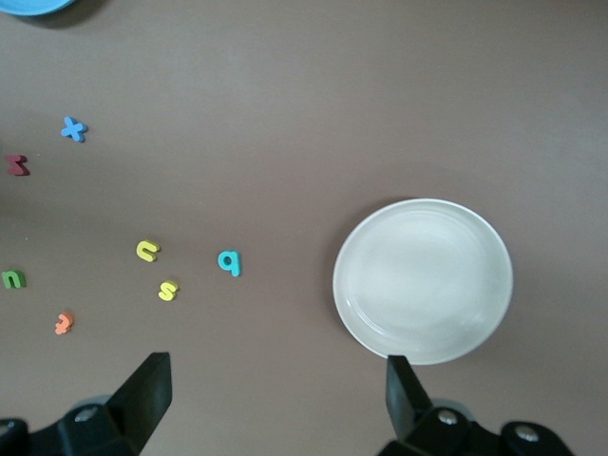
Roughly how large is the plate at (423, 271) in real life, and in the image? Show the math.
True size ≈ 20.0 cm
Edge pixels: (333, 281), (512, 281)
Size in the image = 512 - 333 = 179 px
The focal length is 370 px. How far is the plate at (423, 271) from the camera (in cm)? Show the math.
Depth = focal length · true size / size in the image = 370 · 20.0 / 179 = 41.3 cm
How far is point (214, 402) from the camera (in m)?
0.506
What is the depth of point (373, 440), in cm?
49.1
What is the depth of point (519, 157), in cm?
40.0
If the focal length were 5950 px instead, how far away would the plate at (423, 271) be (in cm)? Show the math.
Depth = focal length · true size / size in the image = 5950 · 20.0 / 179 = 664.8 cm
